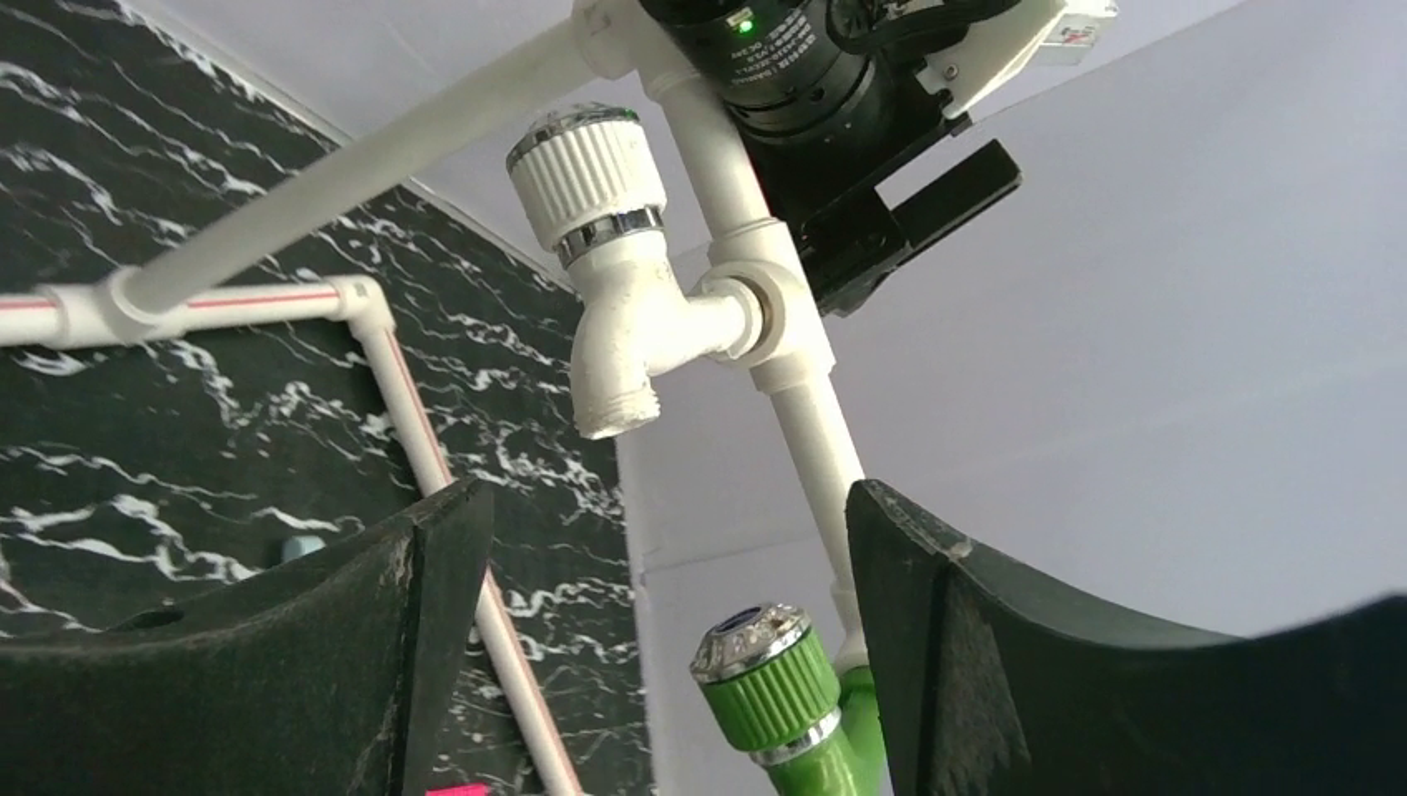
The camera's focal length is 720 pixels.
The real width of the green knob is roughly 3.6 cm.
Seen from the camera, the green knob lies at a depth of 19.8 cm.
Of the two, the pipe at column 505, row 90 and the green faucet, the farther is the pipe.
